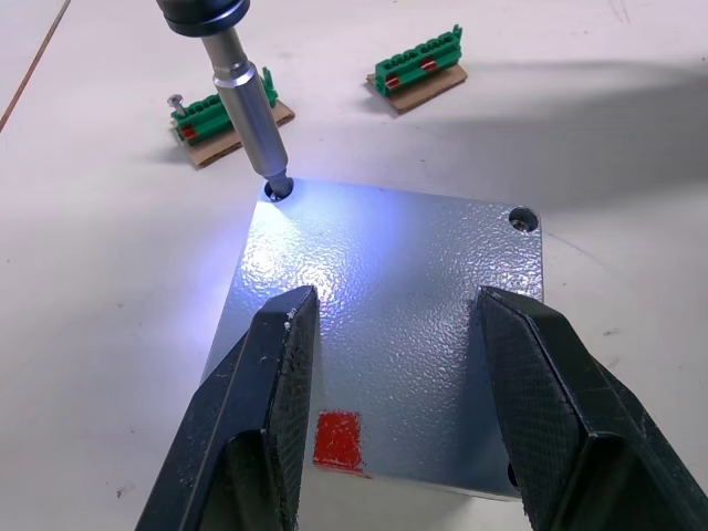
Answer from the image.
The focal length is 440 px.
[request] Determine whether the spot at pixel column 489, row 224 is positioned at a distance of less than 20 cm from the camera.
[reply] yes
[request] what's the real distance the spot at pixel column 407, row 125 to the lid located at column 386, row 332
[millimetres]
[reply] 135
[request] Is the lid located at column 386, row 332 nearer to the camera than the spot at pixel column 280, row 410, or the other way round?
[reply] spot at pixel column 280, row 410
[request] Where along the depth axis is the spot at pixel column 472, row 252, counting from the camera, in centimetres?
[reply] 11.0
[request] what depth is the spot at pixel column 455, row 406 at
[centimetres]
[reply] 9.3
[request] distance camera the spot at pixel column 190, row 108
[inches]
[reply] 7.4
